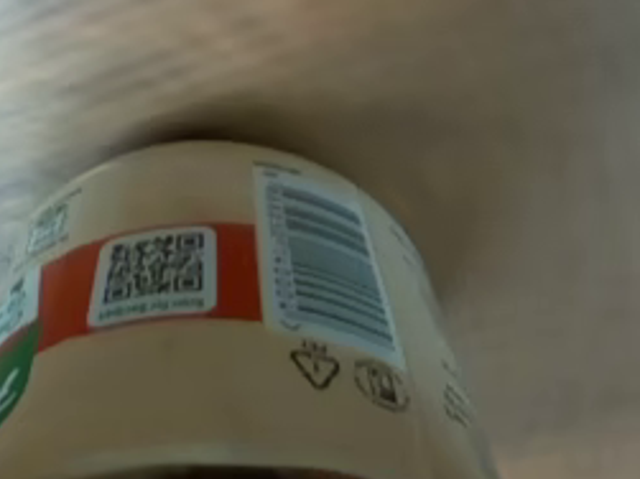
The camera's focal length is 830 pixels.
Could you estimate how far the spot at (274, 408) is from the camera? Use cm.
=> 7.5
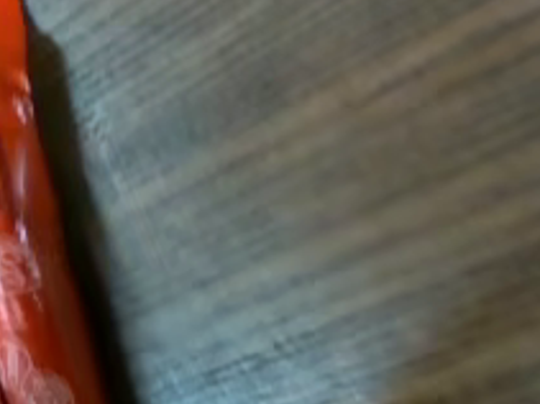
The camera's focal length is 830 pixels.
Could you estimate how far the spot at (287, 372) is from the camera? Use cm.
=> 9.4
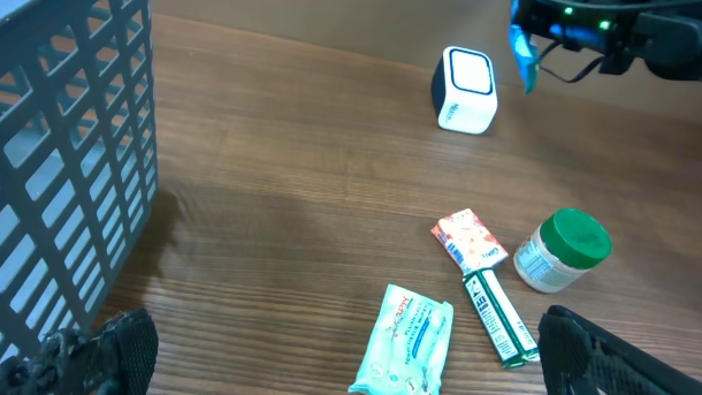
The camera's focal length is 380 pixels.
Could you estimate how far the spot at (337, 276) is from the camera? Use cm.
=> 39.2
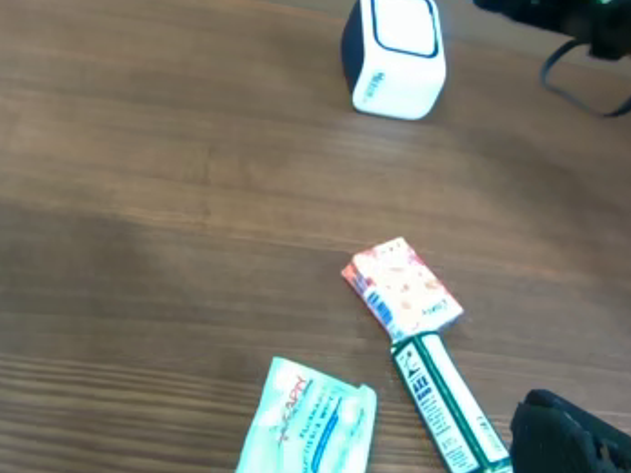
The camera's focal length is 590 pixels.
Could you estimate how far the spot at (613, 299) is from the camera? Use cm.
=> 56.7
